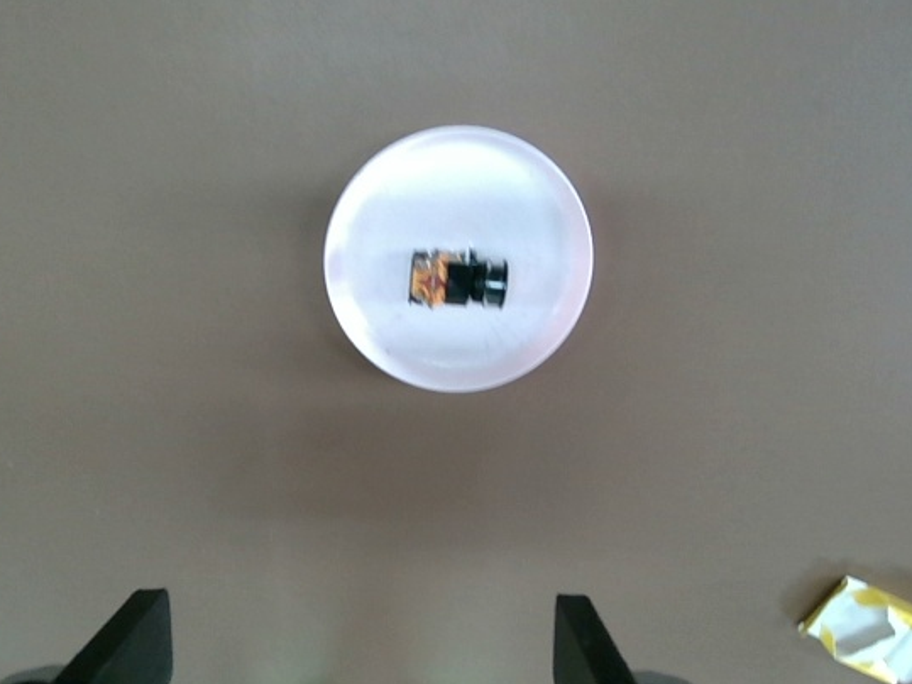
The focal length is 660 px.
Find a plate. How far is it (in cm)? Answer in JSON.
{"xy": [459, 190], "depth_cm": 44.7}
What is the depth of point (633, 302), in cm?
48.1
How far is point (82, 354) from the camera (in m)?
0.498
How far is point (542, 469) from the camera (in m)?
0.537
